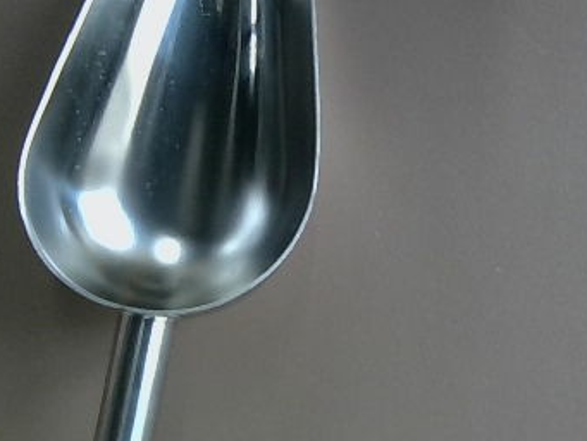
Checking the point at [31, 149] against the point at [541, 116], the farther from the camera turns out to be the point at [541, 116].
In the real scene, the point at [61, 319] and the point at [107, 78] are separated by 9.1 centimeters, point to point.
Measured from the camera, the point at [107, 78] is 27.3 centimeters away.
The z-distance from the camera to the point at [61, 319] is 29.9 centimeters.
The segment joining the point at [138, 38] and the point at [76, 6] has a length of 4.3 centimeters.
